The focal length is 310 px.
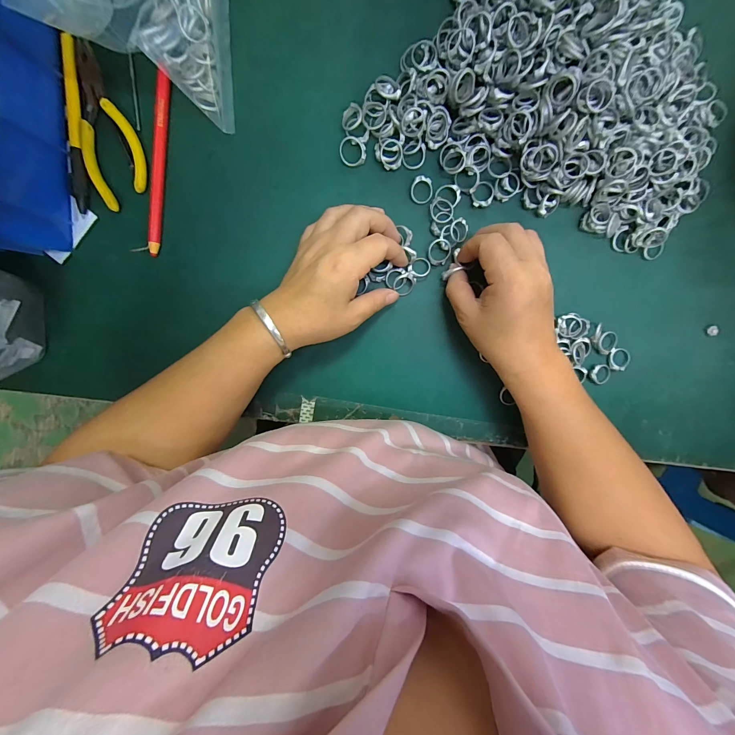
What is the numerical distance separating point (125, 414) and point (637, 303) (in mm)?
456

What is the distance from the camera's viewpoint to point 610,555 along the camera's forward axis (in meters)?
0.228

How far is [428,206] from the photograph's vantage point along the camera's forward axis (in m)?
0.281

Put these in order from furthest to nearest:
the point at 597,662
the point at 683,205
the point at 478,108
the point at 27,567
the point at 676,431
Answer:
1. the point at 676,431
2. the point at 683,205
3. the point at 478,108
4. the point at 597,662
5. the point at 27,567

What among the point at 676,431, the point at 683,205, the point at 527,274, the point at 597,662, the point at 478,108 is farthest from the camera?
the point at 676,431

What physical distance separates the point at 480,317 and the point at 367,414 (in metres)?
0.140

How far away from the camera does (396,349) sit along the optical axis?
301 millimetres

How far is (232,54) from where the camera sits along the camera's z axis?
25.6 cm

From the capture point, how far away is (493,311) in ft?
0.782

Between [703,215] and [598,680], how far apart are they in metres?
0.380

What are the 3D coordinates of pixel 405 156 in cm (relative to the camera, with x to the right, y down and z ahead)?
(3.3, -18.5, 27.1)

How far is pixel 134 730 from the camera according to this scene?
0.280 ft

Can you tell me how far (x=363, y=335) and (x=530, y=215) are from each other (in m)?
0.191

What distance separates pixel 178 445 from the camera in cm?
22.5

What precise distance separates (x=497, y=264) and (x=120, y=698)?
275 mm

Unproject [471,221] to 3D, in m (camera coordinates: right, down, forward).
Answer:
(0.096, -0.134, 0.284)

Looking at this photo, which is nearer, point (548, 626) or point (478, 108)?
point (548, 626)

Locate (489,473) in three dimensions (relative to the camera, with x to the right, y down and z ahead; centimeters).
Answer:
(8.8, 7.6, 22.2)

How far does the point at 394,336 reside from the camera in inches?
11.77

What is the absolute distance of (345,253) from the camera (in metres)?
0.234

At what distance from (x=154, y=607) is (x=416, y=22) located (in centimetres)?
41.4

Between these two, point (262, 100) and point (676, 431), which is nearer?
point (262, 100)

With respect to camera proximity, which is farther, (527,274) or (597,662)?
(527,274)
